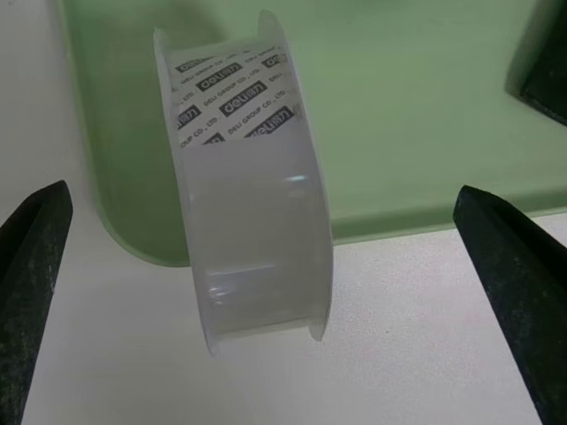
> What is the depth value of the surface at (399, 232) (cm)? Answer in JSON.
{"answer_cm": 23.4}
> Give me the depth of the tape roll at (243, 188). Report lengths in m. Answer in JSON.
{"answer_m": 0.126}
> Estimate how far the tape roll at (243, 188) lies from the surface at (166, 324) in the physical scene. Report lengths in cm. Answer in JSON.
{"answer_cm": 13.2}
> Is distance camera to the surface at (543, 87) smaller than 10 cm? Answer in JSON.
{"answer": false}
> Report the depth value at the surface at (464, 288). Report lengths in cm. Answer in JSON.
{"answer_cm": 25.2}
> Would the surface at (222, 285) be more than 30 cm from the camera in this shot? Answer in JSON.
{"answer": false}
